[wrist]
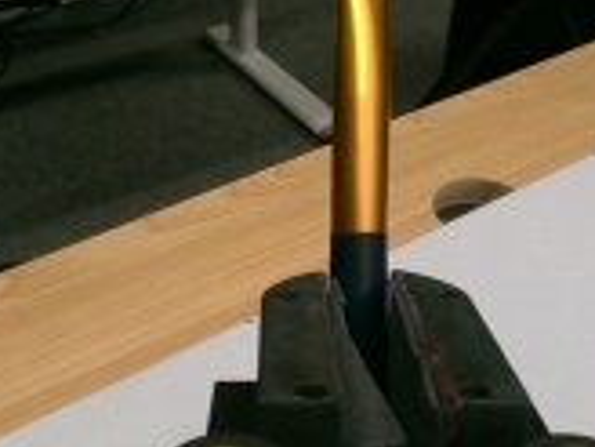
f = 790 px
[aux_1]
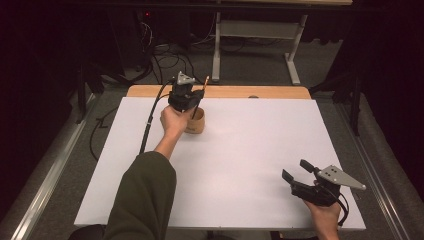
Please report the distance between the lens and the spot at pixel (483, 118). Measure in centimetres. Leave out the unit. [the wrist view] 45.3
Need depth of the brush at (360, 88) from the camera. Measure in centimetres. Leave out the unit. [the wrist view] 10.5
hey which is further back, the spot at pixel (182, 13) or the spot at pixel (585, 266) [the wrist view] spot at pixel (182, 13)
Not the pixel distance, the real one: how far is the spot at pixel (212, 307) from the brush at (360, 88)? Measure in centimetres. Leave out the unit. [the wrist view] 24.5
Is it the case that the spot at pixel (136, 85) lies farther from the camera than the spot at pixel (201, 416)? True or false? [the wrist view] True
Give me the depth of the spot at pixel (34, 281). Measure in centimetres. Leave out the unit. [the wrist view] 34.8
